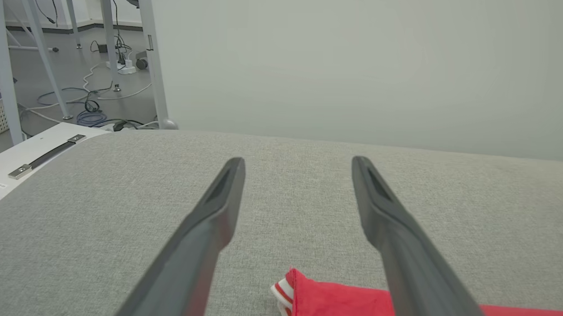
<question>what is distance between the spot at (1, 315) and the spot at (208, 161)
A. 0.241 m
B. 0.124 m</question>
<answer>A</answer>
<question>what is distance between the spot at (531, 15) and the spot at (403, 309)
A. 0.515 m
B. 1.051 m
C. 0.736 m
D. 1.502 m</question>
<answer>C</answer>
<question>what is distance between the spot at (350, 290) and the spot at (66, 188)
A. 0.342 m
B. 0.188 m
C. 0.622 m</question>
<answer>A</answer>
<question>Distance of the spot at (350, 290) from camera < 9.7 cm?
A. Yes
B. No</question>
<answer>B</answer>
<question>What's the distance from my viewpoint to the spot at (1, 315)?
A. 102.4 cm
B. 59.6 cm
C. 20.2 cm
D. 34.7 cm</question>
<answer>C</answer>
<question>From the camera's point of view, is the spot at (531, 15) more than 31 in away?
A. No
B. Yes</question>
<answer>A</answer>
